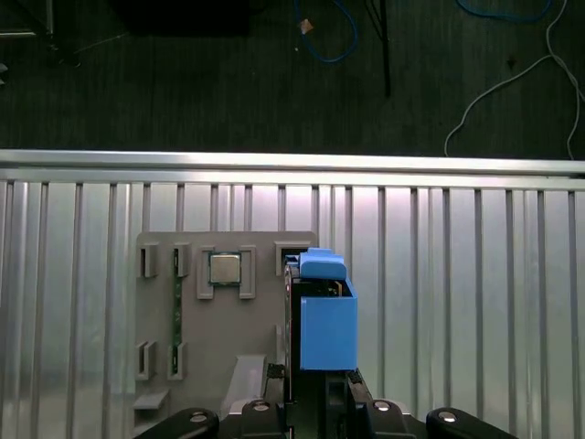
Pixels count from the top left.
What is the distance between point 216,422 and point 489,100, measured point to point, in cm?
148.8 cm.
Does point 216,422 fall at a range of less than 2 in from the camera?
No.
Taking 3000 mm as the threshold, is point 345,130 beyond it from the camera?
No.
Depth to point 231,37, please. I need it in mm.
1255 mm.
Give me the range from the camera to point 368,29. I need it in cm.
128.1 cm.
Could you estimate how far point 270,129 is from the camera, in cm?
124.3 cm.
